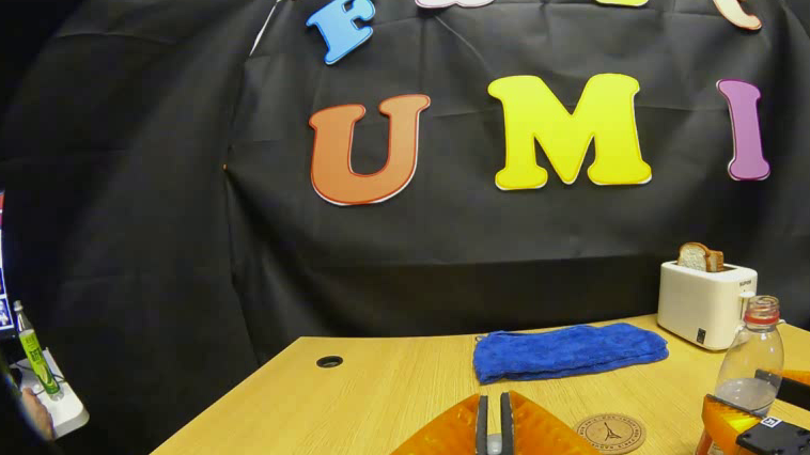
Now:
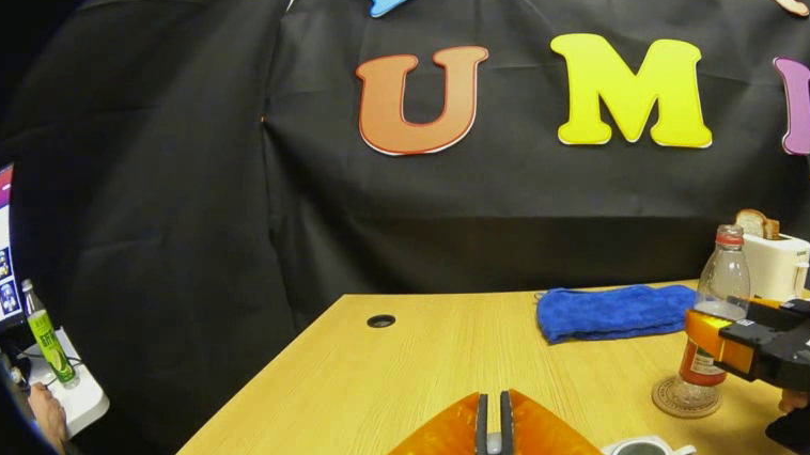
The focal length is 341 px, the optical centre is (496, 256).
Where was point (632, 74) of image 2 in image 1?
[567, 114]
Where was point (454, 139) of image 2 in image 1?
[397, 189]
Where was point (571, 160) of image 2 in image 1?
[509, 205]
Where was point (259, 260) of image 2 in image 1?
[223, 301]
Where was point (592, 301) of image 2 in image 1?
[527, 343]
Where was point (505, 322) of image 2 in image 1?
[444, 363]
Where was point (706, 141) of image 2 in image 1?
[645, 177]
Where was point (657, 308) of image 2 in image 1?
[592, 347]
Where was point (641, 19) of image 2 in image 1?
[580, 54]
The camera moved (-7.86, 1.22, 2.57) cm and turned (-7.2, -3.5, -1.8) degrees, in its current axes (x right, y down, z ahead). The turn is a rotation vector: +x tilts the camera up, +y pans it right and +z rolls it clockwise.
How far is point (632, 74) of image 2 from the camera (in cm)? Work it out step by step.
In image 1: (567, 114)
Lens distortion: too large to triangulate
Depth ≈ 58.3 cm
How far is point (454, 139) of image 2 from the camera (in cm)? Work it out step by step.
In image 1: (397, 189)
Lens distortion: too large to triangulate
Depth ≈ 65.5 cm
